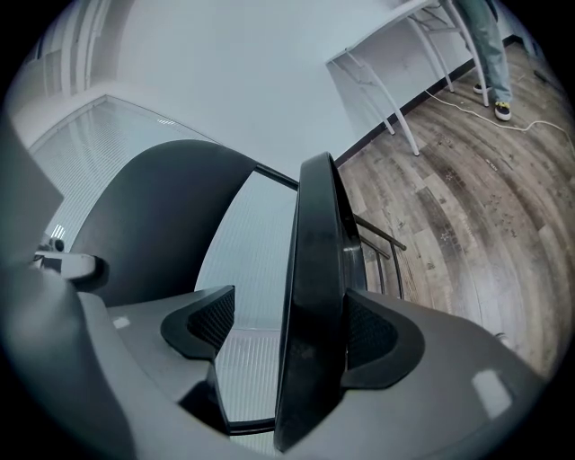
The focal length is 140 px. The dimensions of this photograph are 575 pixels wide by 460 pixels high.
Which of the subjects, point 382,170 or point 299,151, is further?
point 299,151

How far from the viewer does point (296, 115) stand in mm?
875

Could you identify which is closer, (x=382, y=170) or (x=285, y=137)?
(x=382, y=170)

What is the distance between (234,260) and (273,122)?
104.8 cm

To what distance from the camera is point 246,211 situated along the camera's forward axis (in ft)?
2.488

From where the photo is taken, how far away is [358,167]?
3.223 feet

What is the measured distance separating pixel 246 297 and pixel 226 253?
0.228 meters

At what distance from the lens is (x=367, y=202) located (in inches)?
31.99

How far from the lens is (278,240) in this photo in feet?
2.673

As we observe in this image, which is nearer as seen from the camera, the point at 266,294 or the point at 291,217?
the point at 266,294

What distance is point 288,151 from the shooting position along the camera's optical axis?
1.129 m

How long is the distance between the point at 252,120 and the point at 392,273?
1388mm

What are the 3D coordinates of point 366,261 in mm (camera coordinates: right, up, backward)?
(433, -206, -677)

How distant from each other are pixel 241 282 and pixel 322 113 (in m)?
1.255

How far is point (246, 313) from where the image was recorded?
542 millimetres

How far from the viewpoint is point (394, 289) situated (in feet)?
1.646

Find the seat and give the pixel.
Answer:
(314, 288)

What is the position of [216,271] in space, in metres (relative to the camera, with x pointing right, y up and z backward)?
(-0.318, -0.209, -0.543)
